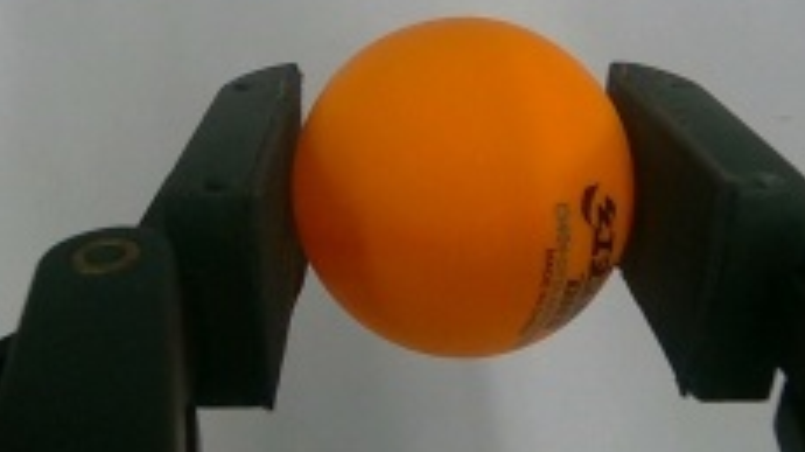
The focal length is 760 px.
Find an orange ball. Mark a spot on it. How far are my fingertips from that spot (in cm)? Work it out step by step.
Where the fingertips would meet: pixel (461, 187), depth ≈ 11.2 cm
Orange ball: pixel (460, 159), depth ≈ 8.5 cm
Forward = object depth − fingertip depth = 8.5 − 11.2 = -2.7 cm
Right of the fingertips ≈ -0.2 cm
Down from the fingertips ≈ -0.5 cm
Distance = √(forward² + right² + down²) = √((-2.7)² + (-0.2)² + (-0.5)²) = 2.8 cm
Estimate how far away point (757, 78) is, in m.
0.198
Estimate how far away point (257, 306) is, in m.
0.078
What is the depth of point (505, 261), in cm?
8.5
